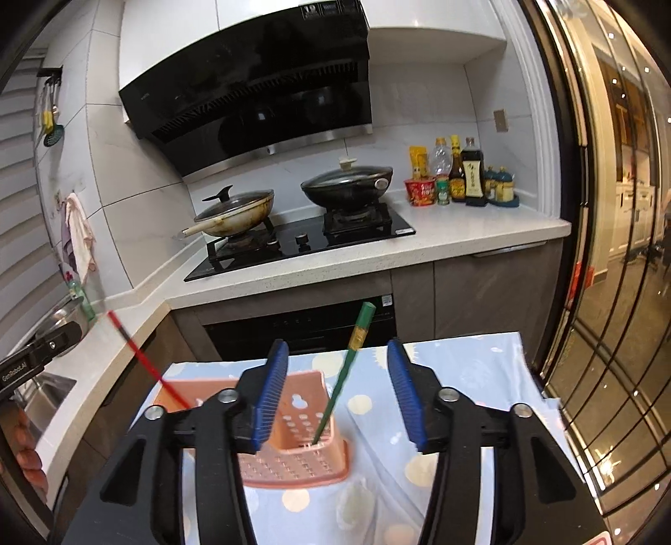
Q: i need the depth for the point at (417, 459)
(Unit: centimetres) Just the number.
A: 24.4
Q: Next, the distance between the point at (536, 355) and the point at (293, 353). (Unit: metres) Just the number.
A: 1.021
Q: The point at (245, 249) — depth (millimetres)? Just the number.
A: 877
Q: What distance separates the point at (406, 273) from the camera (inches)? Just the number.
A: 26.2
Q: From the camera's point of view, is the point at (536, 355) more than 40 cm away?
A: yes
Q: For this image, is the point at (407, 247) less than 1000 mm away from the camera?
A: yes
